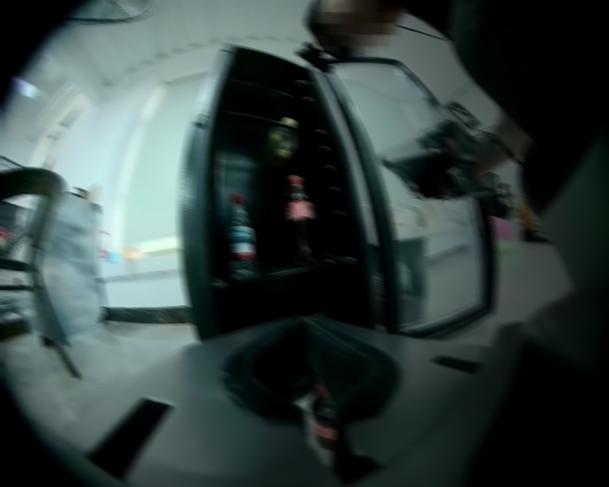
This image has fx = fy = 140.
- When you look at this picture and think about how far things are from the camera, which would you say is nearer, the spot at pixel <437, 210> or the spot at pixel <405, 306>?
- The spot at pixel <405, 306>.
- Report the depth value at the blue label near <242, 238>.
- 352 mm.
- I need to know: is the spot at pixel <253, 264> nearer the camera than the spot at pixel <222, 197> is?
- Yes.
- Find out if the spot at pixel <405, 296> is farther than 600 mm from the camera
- No.
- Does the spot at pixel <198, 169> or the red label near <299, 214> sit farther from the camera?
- The red label near <299, 214>.
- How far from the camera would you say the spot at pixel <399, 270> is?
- 276 mm.
